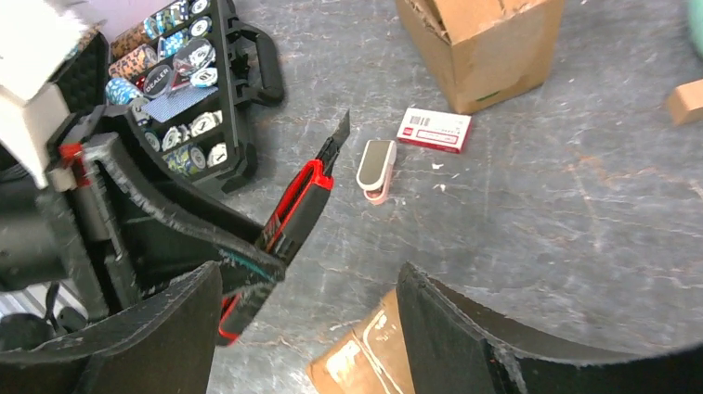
- In this picture, the box at pixel (360,374) is left of the gripper or right?
- right
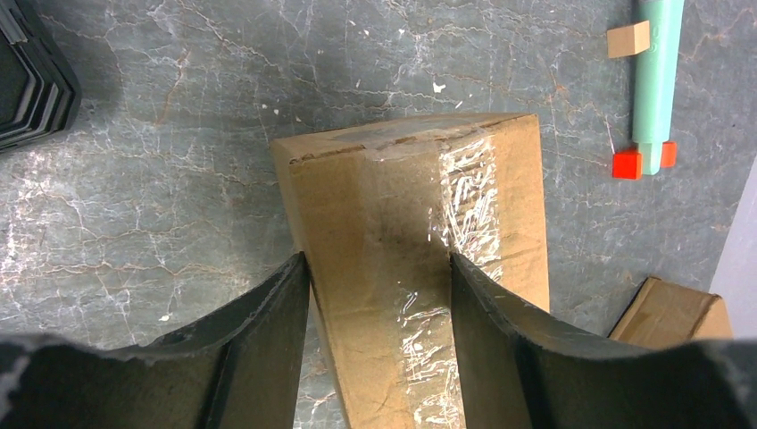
- In this picture, the box at pixel (677,315) is left of the gripper or right?
- right
